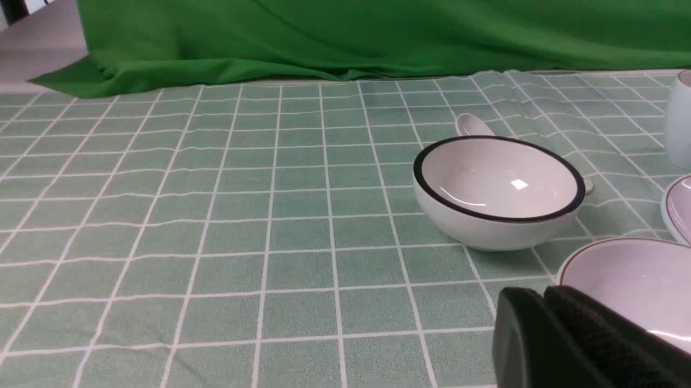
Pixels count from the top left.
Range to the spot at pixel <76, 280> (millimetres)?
About 327 mm.

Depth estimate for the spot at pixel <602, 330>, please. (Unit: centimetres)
Depth: 9.5 cm.

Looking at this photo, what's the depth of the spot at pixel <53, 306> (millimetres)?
Estimated at 307 mm.

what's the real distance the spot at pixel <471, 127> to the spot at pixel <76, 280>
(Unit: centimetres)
It's about 35.2 cm.

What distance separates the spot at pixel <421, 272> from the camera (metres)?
Roughly 0.333 m from the viewpoint.

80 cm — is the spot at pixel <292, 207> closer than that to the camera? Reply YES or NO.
YES

